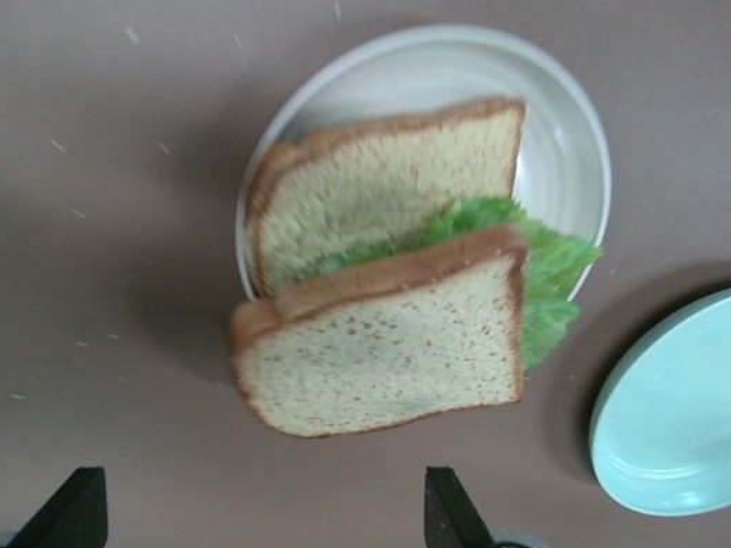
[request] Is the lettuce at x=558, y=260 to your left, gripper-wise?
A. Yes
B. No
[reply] B. No
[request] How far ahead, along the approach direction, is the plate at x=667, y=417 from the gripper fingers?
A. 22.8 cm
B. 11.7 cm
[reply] A. 22.8 cm
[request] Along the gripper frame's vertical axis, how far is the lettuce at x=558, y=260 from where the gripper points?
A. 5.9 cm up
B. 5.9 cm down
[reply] A. 5.9 cm up
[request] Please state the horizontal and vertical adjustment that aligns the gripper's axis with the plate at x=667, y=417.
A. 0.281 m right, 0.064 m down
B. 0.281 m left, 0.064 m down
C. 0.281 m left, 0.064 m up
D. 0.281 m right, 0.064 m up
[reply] A. 0.281 m right, 0.064 m down
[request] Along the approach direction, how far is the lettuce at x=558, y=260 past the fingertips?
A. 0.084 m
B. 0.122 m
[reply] B. 0.122 m
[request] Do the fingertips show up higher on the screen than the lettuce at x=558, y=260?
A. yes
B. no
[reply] B. no
